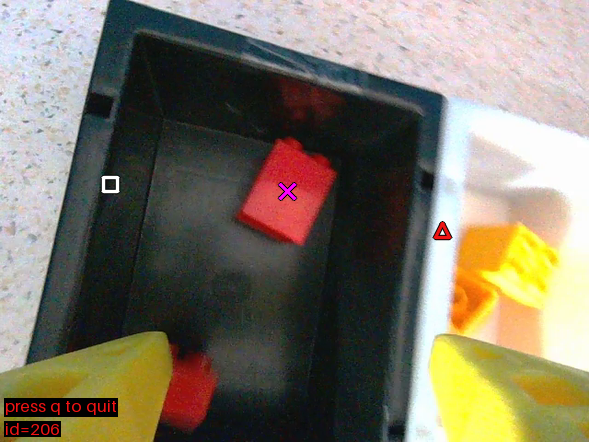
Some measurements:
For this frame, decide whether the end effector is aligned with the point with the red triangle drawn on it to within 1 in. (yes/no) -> No
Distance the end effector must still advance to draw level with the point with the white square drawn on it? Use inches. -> 1.5 in
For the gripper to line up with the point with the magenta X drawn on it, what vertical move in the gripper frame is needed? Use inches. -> Up 0.4 in
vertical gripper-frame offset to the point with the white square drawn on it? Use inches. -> Up 1.2 in
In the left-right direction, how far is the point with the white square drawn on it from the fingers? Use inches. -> Left 2.4 in
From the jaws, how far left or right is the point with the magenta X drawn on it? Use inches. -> Left 0.2 in
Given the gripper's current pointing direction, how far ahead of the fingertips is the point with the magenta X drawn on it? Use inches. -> 3.3 in
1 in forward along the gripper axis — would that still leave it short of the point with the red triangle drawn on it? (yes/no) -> Yes
